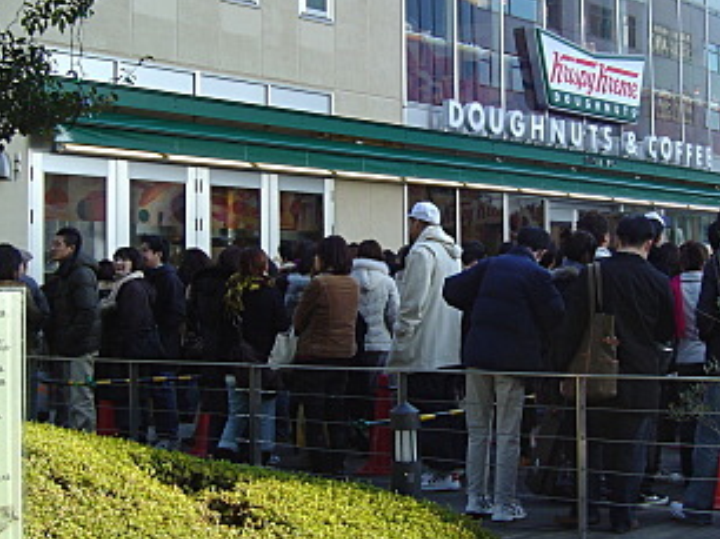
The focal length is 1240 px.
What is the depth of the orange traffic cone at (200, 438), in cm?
1030.5
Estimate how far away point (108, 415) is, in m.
10.70
